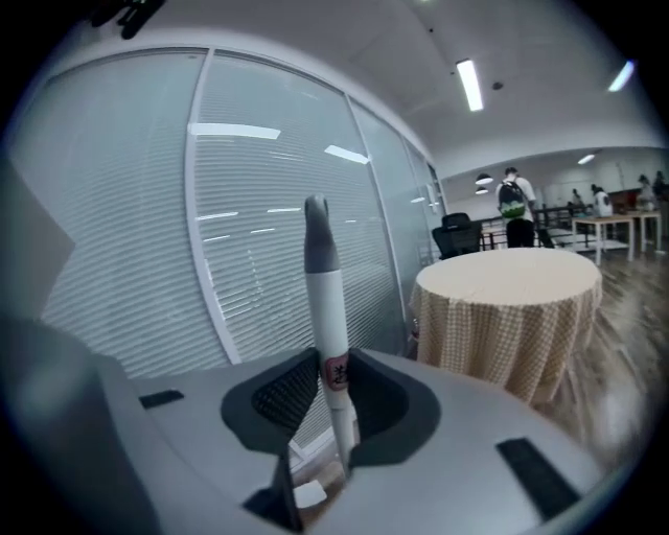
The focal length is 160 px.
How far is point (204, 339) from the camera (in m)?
0.40
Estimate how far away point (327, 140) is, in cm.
78.2
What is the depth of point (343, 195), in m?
0.84
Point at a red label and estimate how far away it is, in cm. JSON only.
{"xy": [336, 371], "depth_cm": 9.8}
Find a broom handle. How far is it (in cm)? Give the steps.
Location: (326, 297)
Edges: (313, 336), (346, 332)
Size in pixels = sqrt((346 - 313)**2 + (336 - 332)**2) = 33 px
Real size ~ 2.1 cm
Distance from the camera = focal length * real size / size in pixels = 160 * 2.1 / 33 = 10.2 cm
